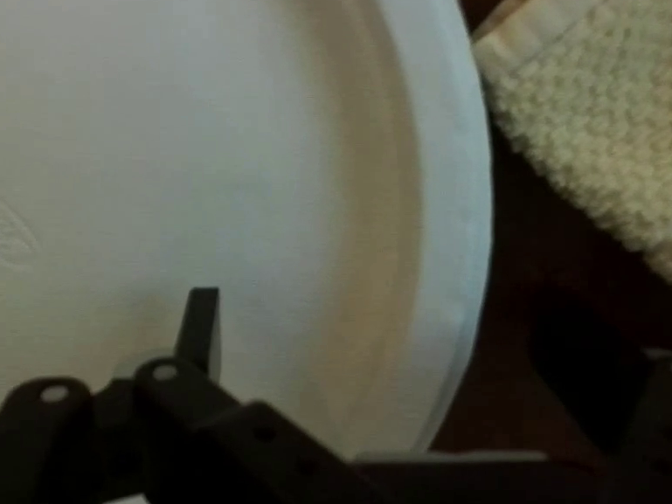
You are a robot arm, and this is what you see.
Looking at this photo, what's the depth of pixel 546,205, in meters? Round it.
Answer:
0.16 m.
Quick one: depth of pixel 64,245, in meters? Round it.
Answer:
0.17 m.
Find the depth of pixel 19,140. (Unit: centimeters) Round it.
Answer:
16 cm.
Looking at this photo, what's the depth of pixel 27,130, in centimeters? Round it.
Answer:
16 cm.
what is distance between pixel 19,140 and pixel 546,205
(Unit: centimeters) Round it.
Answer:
14 cm.
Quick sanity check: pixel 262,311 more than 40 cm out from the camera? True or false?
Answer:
False.
